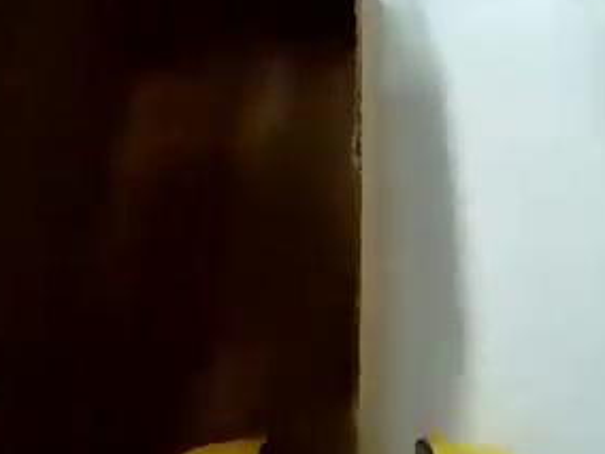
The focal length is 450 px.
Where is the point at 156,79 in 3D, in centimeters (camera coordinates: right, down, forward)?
(-8.6, -8.6, 24.5)

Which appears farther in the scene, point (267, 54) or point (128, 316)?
point (267, 54)

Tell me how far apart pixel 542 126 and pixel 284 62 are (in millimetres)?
132

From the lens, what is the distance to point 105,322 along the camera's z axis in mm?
188

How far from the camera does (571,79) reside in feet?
0.609

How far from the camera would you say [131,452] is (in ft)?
0.520

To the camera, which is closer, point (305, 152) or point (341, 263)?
point (341, 263)

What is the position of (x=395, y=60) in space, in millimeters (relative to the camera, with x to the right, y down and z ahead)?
(45, -84, 213)

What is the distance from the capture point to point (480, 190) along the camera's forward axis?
0.175m

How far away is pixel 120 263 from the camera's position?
0.198 metres

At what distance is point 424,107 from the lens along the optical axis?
197 mm

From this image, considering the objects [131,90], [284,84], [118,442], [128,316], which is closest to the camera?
[118,442]

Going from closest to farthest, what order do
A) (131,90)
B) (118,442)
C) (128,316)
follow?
(118,442) < (128,316) < (131,90)

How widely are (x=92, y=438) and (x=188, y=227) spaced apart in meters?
0.104

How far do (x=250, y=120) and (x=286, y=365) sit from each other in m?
0.117

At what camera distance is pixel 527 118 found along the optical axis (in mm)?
183

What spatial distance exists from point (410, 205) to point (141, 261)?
0.396 ft

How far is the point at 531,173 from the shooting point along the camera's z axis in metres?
0.172

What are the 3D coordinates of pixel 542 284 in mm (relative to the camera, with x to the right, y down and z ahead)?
(91, 21, 153)

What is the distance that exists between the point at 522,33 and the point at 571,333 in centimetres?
15.7

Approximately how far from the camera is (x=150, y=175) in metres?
0.215

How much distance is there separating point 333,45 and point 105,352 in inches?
7.36

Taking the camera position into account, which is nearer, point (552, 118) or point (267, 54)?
point (552, 118)
